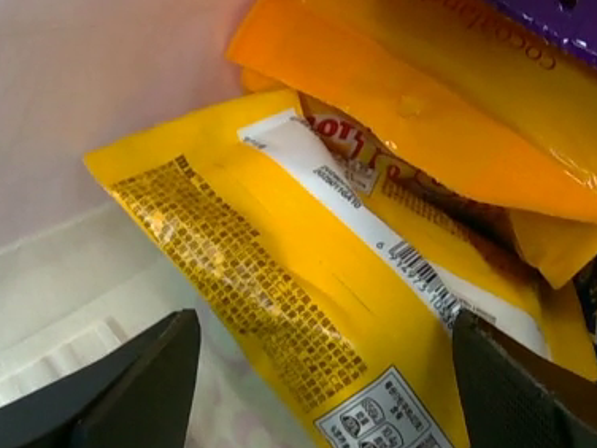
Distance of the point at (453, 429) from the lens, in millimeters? About 140 millimeters
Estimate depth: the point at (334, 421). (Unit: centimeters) About 13.5 centimeters
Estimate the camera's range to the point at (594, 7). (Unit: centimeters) About 13.8 centimeters
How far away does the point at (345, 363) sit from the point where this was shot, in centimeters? About 13.8 centimeters
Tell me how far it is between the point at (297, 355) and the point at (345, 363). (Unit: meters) About 0.011 meters
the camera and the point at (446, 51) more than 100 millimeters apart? Yes
